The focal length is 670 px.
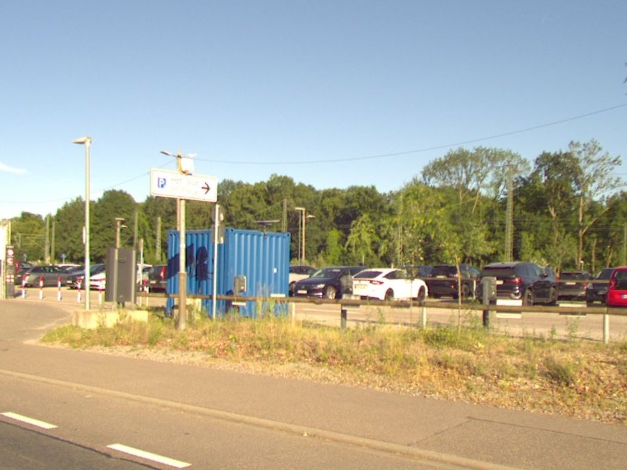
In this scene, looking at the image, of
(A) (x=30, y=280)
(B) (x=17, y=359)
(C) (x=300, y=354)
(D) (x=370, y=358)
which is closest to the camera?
(D) (x=370, y=358)

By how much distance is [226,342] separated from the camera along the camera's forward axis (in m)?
11.9

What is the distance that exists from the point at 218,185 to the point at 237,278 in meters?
3.19

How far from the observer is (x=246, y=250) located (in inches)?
657

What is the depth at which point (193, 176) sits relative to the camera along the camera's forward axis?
44.6 feet

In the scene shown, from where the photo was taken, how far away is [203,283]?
1685 centimetres

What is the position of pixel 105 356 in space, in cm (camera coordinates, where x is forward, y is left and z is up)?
(1157, 365, -205)

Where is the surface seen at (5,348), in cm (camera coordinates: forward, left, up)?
(1278, 599, -214)

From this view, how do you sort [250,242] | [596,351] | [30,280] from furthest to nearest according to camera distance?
[30,280] > [250,242] > [596,351]

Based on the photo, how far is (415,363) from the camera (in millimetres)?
9188

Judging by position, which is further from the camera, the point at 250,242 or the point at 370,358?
the point at 250,242

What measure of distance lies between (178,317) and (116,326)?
6.39ft

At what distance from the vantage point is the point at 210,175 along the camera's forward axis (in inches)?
548

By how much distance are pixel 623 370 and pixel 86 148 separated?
12.8 meters

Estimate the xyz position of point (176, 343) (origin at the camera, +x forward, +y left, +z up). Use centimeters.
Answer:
(1210, 251, -192)

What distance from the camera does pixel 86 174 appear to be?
53.1ft

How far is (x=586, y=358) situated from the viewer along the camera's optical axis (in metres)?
8.14

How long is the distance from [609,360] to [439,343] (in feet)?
7.78

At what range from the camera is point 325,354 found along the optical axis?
10.2 meters

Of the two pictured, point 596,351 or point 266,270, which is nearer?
point 596,351

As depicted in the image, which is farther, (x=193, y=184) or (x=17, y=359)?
(x=193, y=184)

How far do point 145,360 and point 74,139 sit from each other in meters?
7.62

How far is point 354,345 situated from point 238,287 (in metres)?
5.45
